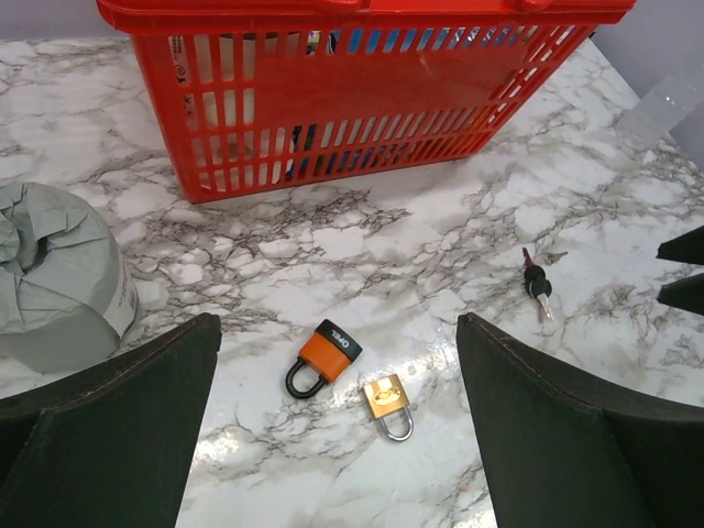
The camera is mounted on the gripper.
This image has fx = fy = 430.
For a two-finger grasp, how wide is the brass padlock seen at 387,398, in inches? My estimate is 1.4 in.
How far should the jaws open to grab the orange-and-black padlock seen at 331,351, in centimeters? Best guess: 4.1 cm.
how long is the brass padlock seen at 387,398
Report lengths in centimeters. I make the brass padlock seen at 387,398 about 5.7 cm.
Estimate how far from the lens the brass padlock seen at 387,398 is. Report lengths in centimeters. Depth: 39.1 cm.
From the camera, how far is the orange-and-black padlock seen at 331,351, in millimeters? That's 388 mm.
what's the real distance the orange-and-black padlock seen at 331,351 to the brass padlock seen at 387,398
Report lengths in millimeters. 67 mm
